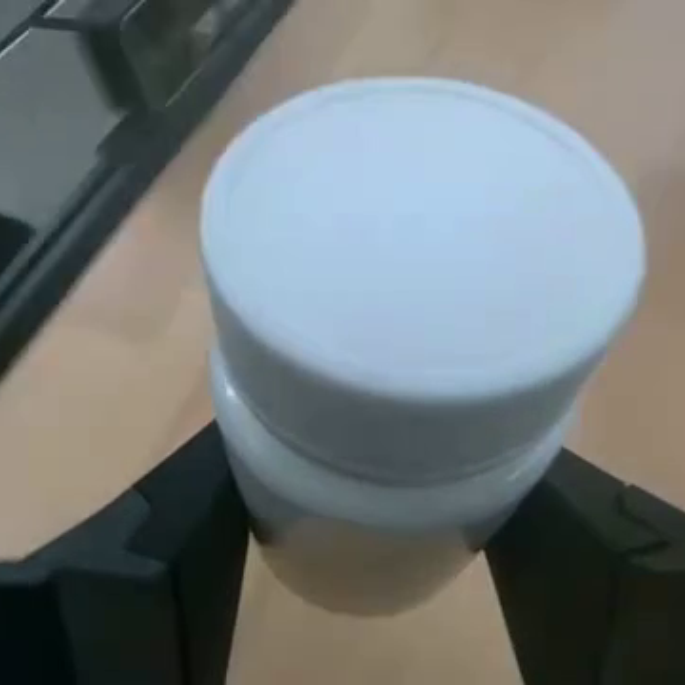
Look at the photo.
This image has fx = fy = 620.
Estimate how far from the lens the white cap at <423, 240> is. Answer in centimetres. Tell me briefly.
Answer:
Seen from the camera, the white cap at <423, 240> lies at a depth of 5.1 centimetres.
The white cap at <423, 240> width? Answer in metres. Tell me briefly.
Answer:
To fit around the white cap at <423, 240>, the fingers should spread 0.034 metres.
